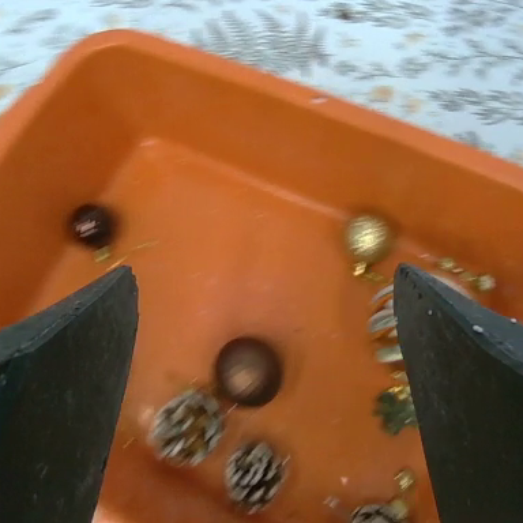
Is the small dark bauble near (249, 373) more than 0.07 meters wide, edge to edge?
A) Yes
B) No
B
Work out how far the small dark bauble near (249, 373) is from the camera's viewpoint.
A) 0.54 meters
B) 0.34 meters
B
